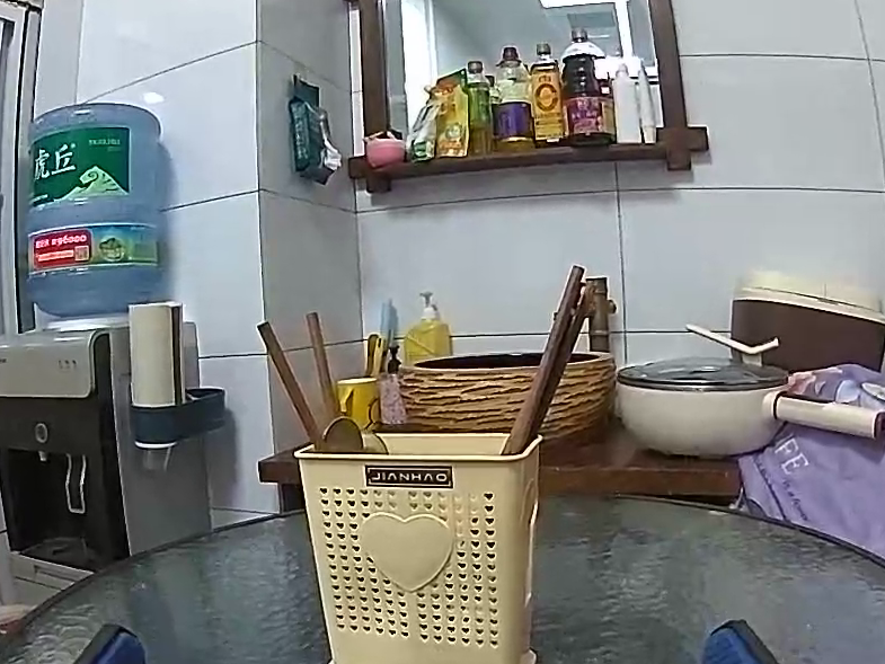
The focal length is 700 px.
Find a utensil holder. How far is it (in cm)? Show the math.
Pixel: (424, 534)
Endpoints: (315, 561), (532, 567)
Size in the image = √((532 − 315)² + (567 − 561)²) = 217 px
Real size ≈ 13.6 cm
Depth = focal length × real size ÷ size in the image = 700 × 13.6 ÷ 217 = 43.9 cm
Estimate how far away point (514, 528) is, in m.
0.39
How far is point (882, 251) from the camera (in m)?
1.18
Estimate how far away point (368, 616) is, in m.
0.43
